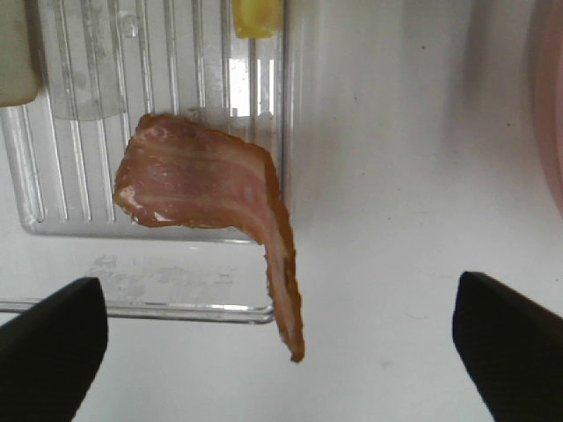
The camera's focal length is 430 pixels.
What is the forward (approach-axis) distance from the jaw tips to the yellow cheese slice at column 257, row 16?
6 cm
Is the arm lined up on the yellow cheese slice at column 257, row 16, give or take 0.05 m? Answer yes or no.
no
